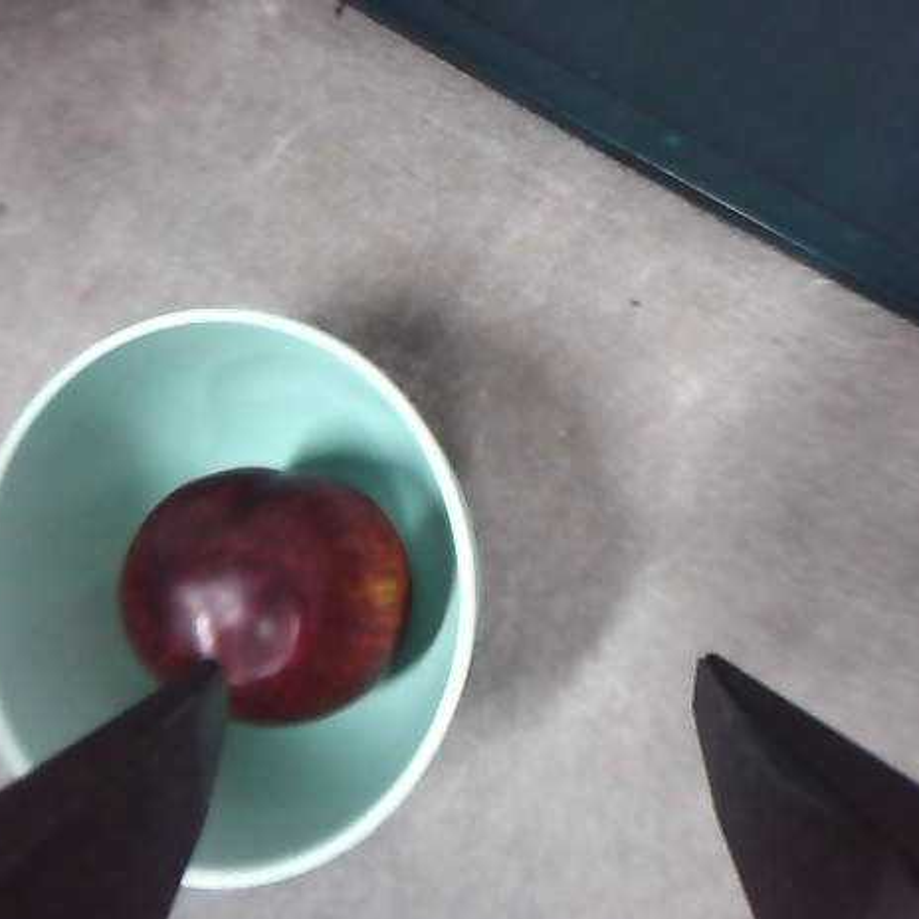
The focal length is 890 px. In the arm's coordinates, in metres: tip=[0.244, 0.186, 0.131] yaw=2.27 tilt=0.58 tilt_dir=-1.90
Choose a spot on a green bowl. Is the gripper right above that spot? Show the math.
Green bowl: at (191, 395)
Where the gripper would land: (593, 638)
Gap right in the image ~ -0.095 m
Gap up in the image ~ 0.060 m
Image right, in the arm's axes = (cos(yaw), sin(yaw)) = (cos(2.27), sin(2.27)) = (-0.644, 0.765)
Image up, in the arm's axes = (-sin(yaw), cos(yaw)) = (-0.765, -0.644)
Move = gap right * image right + gap up * image up = -0.095 * (-0.644, 0.765) + 0.060 * (-0.765, -0.644) = (0.015, -0.111) m
Goal = tip + move = (0.244, 0.186) + (0.015, -0.111) = (0.259, 0.075) m
Length of the move = sqrt(0.015**2 + (-0.111)**2) = 0.112 m
Lined up (within 0.02 m)? 0.112 >= 0.02, so no
